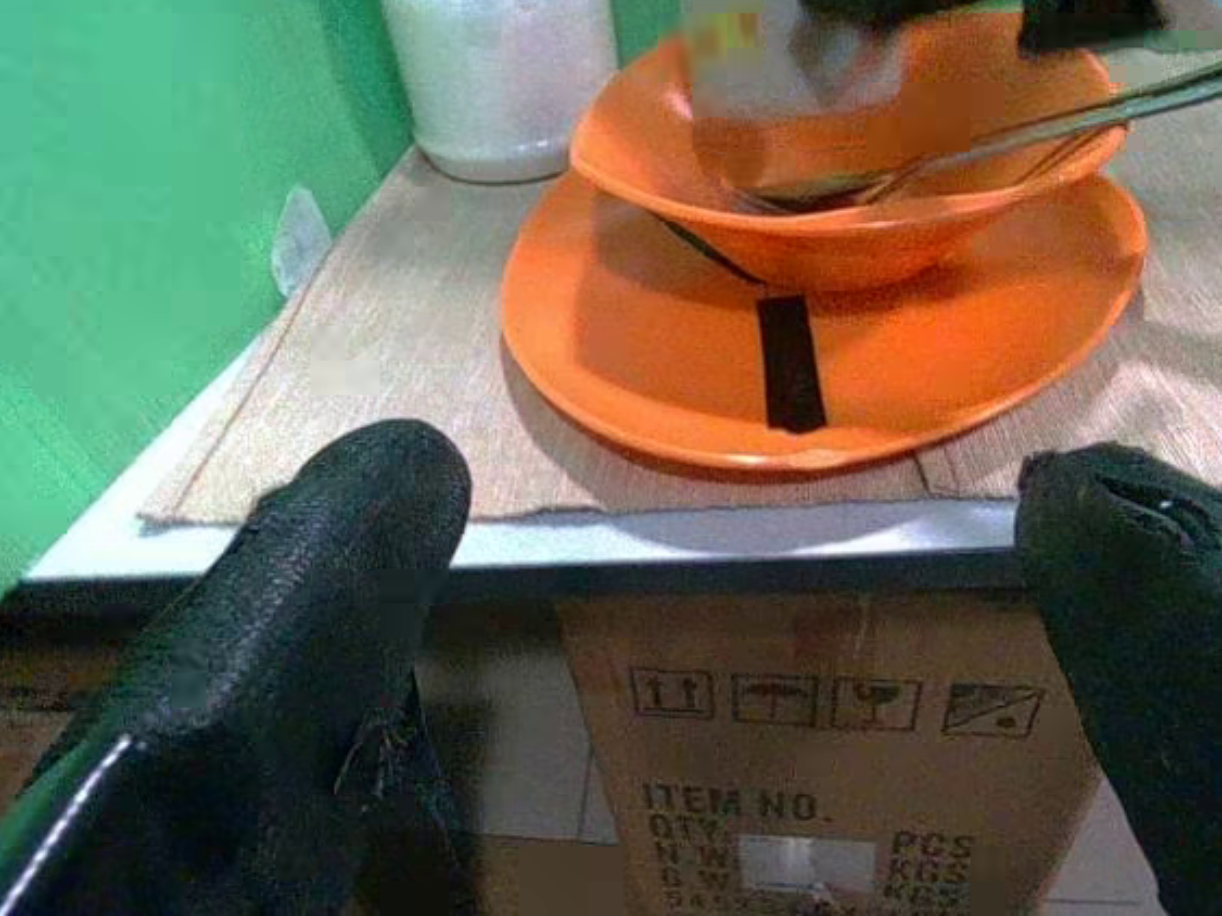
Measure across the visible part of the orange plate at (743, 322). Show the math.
Real size ≈ 19.4 cm
Edge pixels: (504, 321), (1109, 326)
Size in the image = sqrt((1109 - 504)^2 + (326 - 321)^2) = 605 px
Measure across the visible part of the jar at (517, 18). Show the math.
Real size ≈ 10.3 cm
Edge pixels: (389, 33), (609, 9)
Size in the image = sqrt((609 - 389)^2 + (33 - 9)^2) = 221 px
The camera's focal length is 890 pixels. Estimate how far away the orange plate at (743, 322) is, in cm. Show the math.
Depth = focal length * real size / size in the image = 890 * 19.4 / 605 = 28.5 cm
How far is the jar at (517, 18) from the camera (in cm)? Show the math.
Depth = focal length * real size / size in the image = 890 * 10.3 / 221 = 41.5 cm
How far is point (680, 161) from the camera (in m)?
0.354
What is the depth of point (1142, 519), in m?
0.079
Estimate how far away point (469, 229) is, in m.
0.397
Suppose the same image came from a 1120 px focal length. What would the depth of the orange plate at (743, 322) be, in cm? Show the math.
Depth = focal length * real size / size in the image = 1120 * 19.4 / 605 = 35.9 cm
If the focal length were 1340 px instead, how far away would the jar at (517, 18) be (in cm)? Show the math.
Depth = focal length * real size / size in the image = 1340 * 10.3 / 221 = 62.5 cm
